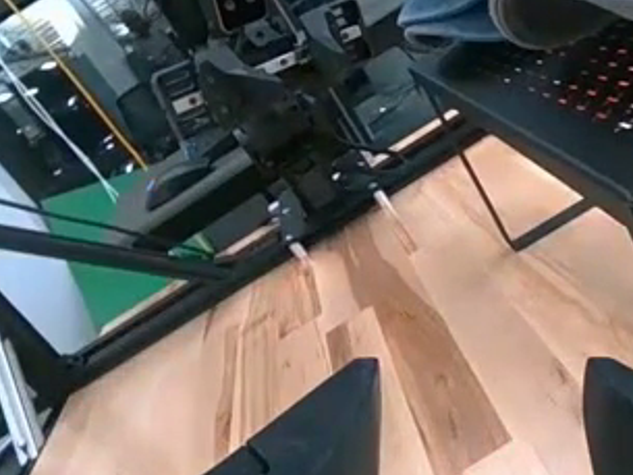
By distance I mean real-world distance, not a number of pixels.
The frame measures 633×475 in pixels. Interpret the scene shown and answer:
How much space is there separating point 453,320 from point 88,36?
11.472 ft

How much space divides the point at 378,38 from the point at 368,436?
532 mm

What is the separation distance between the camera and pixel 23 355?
775 millimetres

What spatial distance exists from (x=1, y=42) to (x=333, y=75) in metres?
3.431

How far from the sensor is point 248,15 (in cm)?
57.3

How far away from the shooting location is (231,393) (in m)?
0.561

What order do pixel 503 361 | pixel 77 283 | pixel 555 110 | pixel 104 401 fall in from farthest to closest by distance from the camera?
1. pixel 77 283
2. pixel 104 401
3. pixel 503 361
4. pixel 555 110

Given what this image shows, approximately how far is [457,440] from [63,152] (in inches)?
144.30

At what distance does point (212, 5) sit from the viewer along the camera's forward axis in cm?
56.3

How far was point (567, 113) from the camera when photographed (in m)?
0.210

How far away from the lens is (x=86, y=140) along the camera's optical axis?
3728 mm

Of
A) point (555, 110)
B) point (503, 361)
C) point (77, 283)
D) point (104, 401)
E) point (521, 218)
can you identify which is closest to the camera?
point (555, 110)

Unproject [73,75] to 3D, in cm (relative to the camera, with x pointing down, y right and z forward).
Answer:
(-79.8, -117.6, 361.2)

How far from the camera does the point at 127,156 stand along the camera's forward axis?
3.783 m

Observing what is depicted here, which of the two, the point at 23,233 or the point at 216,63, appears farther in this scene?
the point at 23,233

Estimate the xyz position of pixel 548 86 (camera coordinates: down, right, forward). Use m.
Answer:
(-0.056, 0.086, 0.242)

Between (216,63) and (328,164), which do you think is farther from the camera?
(328,164)

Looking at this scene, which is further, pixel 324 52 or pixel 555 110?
pixel 324 52

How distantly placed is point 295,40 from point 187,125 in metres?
0.113

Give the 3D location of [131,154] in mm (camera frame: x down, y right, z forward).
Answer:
(-433, -947, 3779)

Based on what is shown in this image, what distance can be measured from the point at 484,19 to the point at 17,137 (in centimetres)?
372.6

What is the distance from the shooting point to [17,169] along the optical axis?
3.703 metres

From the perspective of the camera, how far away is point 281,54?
1.873ft
